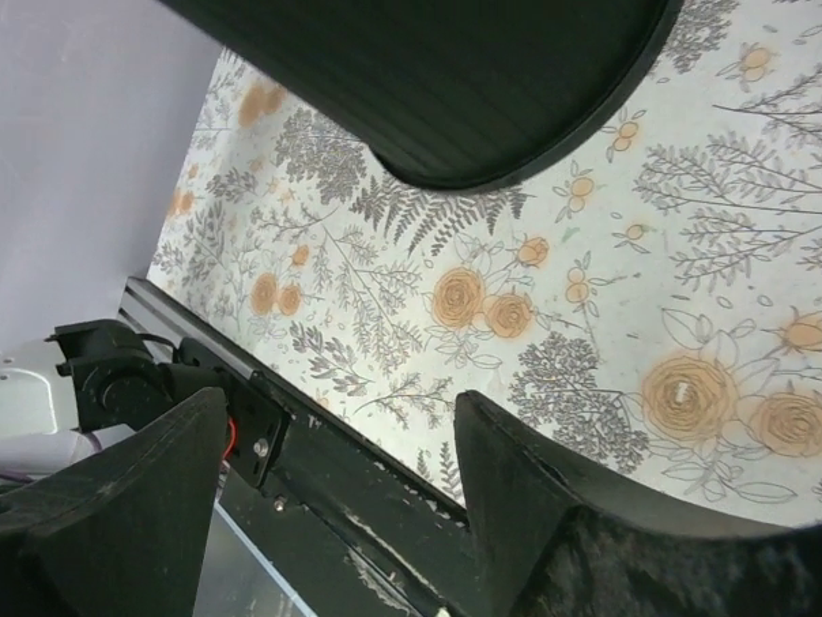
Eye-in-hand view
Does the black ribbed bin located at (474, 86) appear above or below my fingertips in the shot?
In the shot, the black ribbed bin located at (474, 86) is above the fingertips.

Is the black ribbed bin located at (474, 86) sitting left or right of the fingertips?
Right!

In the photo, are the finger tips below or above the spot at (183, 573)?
The finger tips appear above the spot at (183, 573) in the photo.

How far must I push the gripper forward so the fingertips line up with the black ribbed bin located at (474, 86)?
About 20.7 cm, forward only.

